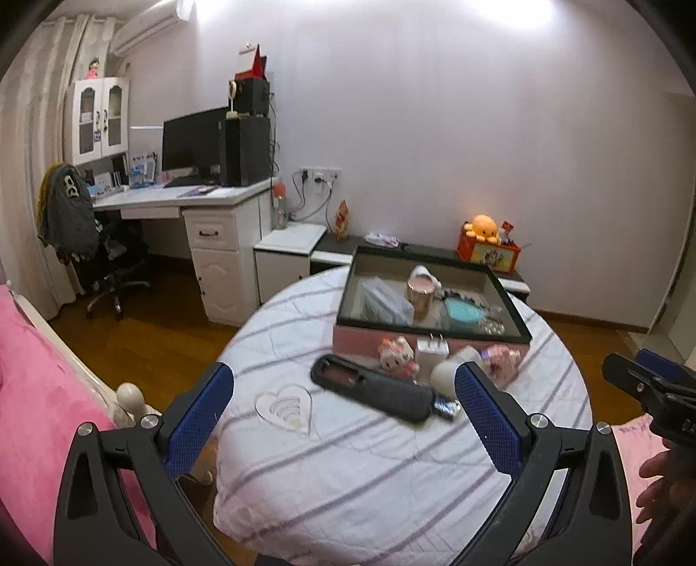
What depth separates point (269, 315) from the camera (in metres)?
0.406

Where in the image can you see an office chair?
(100, 261)

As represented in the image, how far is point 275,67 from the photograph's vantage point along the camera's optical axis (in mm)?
1123

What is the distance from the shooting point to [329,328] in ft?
1.287

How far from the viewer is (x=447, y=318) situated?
0.380 metres

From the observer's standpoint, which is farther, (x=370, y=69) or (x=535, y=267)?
(x=535, y=267)

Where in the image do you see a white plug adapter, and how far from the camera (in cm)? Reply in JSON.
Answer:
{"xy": [430, 350], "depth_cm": 30.2}

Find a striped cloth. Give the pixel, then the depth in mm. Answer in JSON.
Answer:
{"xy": [348, 457], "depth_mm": 223}

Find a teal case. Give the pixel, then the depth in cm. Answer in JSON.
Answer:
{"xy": [463, 314], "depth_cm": 38.1}

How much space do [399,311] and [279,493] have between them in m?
0.256

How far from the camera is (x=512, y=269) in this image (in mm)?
1290

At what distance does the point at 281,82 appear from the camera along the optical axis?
117.2cm

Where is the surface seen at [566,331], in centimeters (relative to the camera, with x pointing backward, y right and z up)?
(-147.9, 170.9, -33.8)

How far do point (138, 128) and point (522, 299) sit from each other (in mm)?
2855

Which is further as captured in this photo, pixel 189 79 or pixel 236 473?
pixel 189 79

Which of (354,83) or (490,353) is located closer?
(490,353)

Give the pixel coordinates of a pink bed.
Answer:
(31,392)

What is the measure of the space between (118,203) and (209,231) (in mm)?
784

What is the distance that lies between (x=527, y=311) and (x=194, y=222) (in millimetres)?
1307

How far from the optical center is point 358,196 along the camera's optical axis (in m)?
1.469

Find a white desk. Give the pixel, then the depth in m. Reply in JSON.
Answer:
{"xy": [195, 200], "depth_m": 1.050}

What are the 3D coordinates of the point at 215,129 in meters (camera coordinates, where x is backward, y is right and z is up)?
(-1.217, -0.717, 0.901)

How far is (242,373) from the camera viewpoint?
303 millimetres
